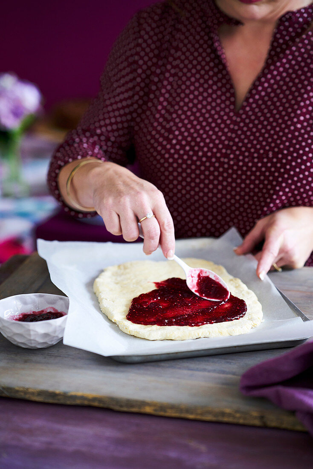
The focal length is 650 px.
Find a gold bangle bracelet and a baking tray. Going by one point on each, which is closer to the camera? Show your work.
Gold bangle bracelet: at (69, 181), depth ≈ 98.0 cm
Baking tray: at (221, 348), depth ≈ 73.3 cm
Comparison: 73.3 < 98.0
Answer: baking tray
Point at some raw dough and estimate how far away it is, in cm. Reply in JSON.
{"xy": [143, 282], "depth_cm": 90.8}
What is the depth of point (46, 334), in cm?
72.4
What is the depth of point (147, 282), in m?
0.907
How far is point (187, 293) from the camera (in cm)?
87.4
